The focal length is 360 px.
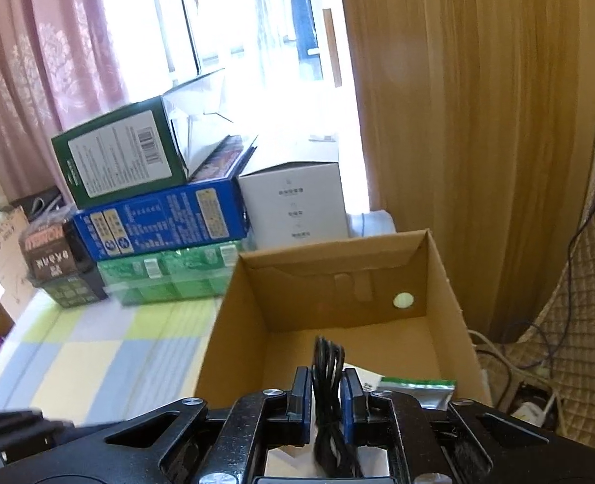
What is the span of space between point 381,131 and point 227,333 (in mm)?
435

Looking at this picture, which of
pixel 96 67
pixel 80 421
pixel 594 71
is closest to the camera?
pixel 80 421

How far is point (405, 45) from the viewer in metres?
0.520

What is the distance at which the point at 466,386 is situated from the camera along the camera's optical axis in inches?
9.97

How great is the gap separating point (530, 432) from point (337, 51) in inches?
36.39

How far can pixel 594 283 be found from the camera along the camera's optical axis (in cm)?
52.7

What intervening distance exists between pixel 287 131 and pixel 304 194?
15.8 cm

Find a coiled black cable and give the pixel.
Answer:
(328, 366)

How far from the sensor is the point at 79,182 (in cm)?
47.2

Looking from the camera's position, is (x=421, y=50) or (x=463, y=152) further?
(x=463, y=152)

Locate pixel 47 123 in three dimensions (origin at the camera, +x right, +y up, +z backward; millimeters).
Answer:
(-1145, 581, -1345)

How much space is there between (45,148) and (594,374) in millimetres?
2104

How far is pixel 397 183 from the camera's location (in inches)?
25.75

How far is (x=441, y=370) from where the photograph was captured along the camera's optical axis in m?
0.359

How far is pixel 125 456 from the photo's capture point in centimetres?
5.7

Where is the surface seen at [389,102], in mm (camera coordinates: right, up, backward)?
(149, 236, -575)

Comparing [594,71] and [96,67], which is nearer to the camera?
[594,71]

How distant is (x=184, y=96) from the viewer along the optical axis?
0.463 metres

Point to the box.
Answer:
[449, 302]
